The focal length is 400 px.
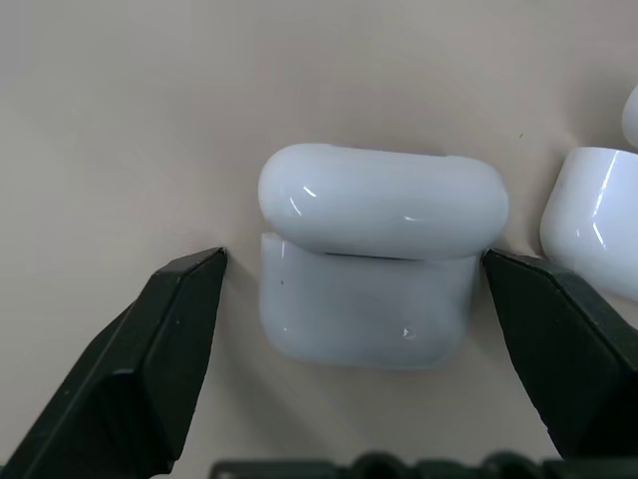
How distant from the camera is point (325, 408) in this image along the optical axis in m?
0.092

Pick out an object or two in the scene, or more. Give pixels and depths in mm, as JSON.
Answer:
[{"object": "small glossy white hinged case", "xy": [375, 253], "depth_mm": 79}]

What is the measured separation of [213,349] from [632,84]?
120 mm

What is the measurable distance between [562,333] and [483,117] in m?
0.051

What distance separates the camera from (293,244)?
0.277 ft

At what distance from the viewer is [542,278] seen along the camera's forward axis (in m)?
0.074

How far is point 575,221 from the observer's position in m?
0.083

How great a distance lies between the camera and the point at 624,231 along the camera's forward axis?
0.076 meters

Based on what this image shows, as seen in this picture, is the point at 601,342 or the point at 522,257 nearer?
the point at 601,342

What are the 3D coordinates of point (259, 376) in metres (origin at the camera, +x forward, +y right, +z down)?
(0.094, -0.014, 0.033)

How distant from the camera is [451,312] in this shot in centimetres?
8.6

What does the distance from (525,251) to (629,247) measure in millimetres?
22

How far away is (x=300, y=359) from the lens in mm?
88

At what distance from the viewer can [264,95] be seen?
3.63 inches

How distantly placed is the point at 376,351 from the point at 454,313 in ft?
0.063

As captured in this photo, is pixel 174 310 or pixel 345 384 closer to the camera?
pixel 174 310

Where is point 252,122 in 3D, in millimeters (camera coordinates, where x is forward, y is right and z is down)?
(92, -16, -28)
